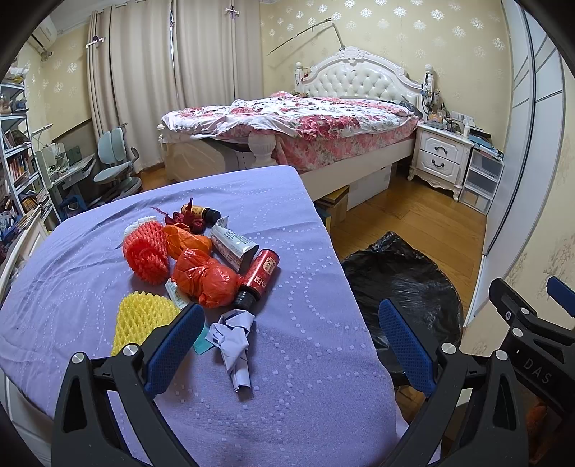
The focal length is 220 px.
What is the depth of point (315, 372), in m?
0.147
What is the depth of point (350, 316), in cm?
18.2
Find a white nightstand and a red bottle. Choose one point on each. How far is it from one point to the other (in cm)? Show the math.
White nightstand: pixel (442, 153), depth: about 141.7 cm
Red bottle: pixel (256, 279), depth: about 19.9 cm
Offset in the image plane: about 153.2 cm
Depth offset = 141.7 - 19.9 = 121.8 cm
Total distance = sqrt(offset in the image plane^2 + depth offset^2) = sqrt(153.2^2 + 121.8^2) = 195.7 cm
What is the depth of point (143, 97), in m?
1.780
